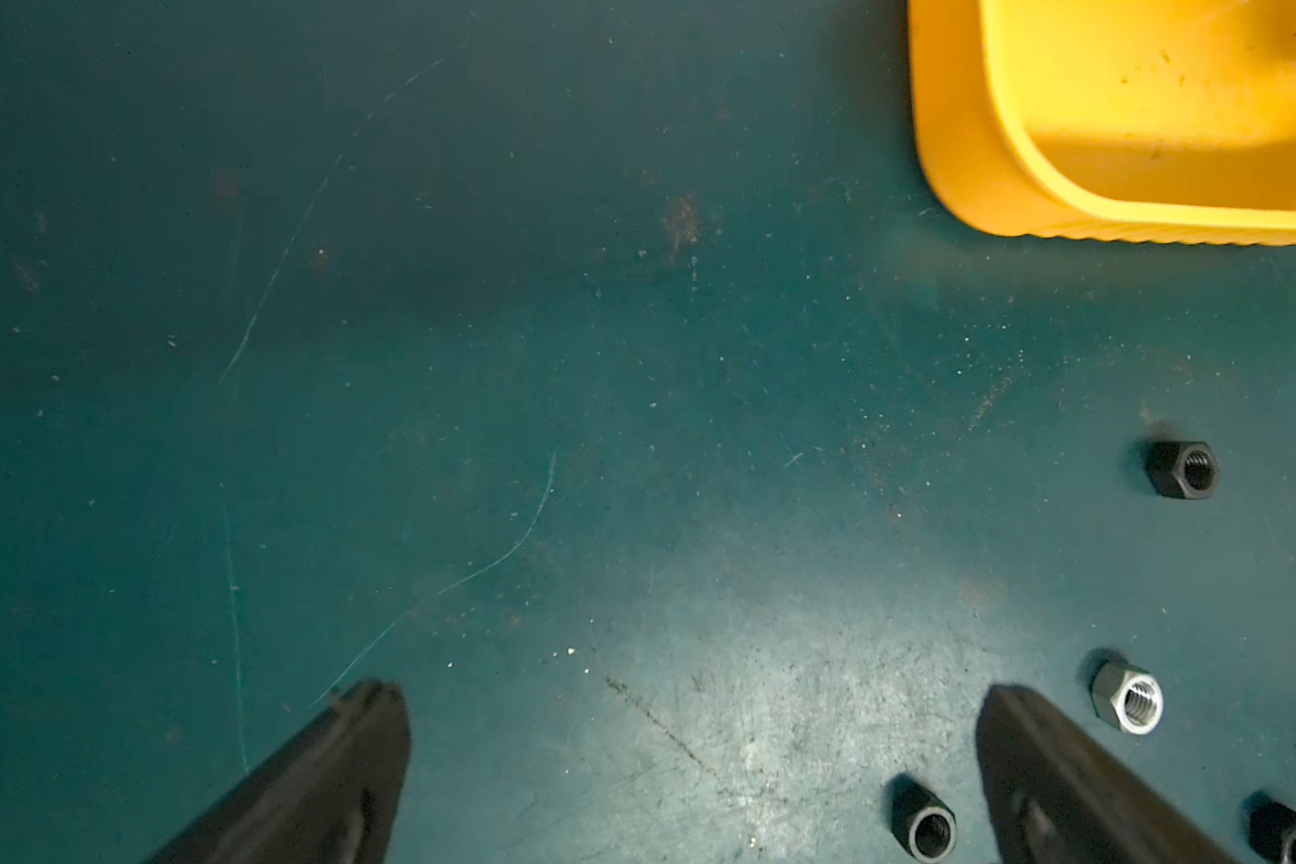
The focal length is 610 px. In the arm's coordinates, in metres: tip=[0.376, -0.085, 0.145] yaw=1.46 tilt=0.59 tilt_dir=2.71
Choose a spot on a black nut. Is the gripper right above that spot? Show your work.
Black nut: at (1183, 462)
Where the gripper would land: (617, 553)
Error right in the image ≈ 0.243 m
Error up in the image ≈ 0.028 m
Image right, in the arm's axes = (cos(yaw), sin(yaw)) = (cos(1.46), sin(1.46)) = (0.111, 0.994)
Image up, in the arm's axes = (-sin(yaw), cos(yaw)) = (-0.994, 0.111)
Move = error right · image right + error up · image up = 0.243 · (0.111, 0.994) + 0.028 · (-0.994, 0.111) = (-0.001, 0.245) m
Goal = tip + move = (0.376, -0.085) + (-0.001, 0.245) = (0.375, 0.160) m
Distance to move = √((-0.001)² + 0.245²) = 0.245 m
Lined up (within 0.02 m)? 0.245 ≥ 0.02, so no
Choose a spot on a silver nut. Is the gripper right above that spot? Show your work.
Silver nut: at (1123, 692)
Where the gripper would land: (617, 553)
Error right in the image ≈ 0.208 m
Error up in the image ≈ -0.060 m
Image right, in the arm's axes = (cos(yaw), sin(yaw)) = (cos(1.46), sin(1.46)) = (0.111, 0.994)
Image up, in the arm's axes = (-sin(yaw), cos(yaw)) = (-0.994, 0.111)
Move = error right · image right + error up · image up = 0.208 · (0.111, 0.994) + (-0.060) · (-0.994, 0.111) = (0.083, 0.200) m
Goal = tip + move = (0.376, -0.085) + (0.083, 0.200) = (0.459, 0.115) m
Distance to move = √(0.083² + 0.200²) = 0.217 m
Lined up (within 0.02 m)? 0.217 ≥ 0.02, so no
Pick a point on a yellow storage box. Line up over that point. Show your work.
Yellow storage box: at (1177, 15)
Where the gripper would land: (617, 553)
Error right in the image ≈ 0.266 m
Error up in the image ≈ 0.228 m
Image right, in the arm's axes = (cos(yaw), sin(yaw)) = (cos(1.46), sin(1.46)) = (0.111, 0.994)
Image up, in the arm's axes = (-sin(yaw), cos(yaw)) = (-0.994, 0.111)
Move = error right · image right + error up · image up = 0.266 · (0.111, 0.994) + 0.228 · (-0.994, 0.111) = (-0.197, 0.290) m
Goal = tip + move = (0.376, -0.085) + (-0.197, 0.290) = (0.179, 0.205) m
Distance to move = √((-0.197)² + 0.290²) = 0.351 m
Lined up before the move (within 0.02 m)? 0.351 ≥ 0.02, so no
